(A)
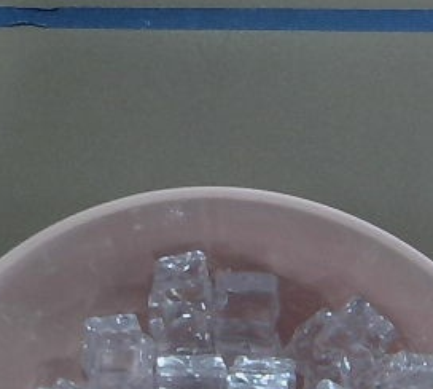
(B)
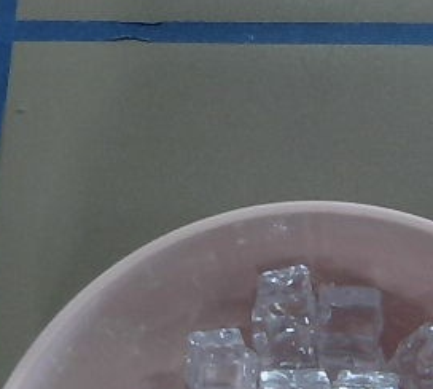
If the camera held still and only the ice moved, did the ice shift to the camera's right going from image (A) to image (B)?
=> yes
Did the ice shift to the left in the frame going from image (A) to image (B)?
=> no
